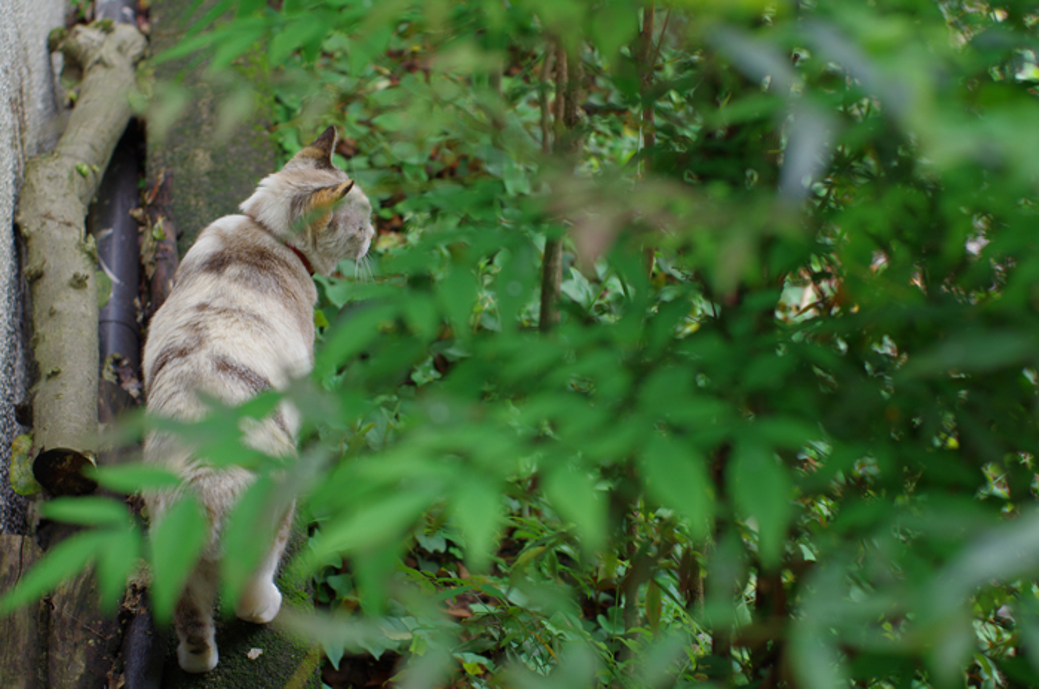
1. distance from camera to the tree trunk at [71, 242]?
Approximately 93.4 centimetres.
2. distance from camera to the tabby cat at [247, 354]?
Approximately 67.2 centimetres.
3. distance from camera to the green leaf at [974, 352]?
Approximately 36.0 centimetres.
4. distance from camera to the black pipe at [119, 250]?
Approximately 104.0 centimetres.
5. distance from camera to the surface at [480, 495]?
Approximately 33.7 centimetres.
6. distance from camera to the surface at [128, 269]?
Approximately 102.7 centimetres.
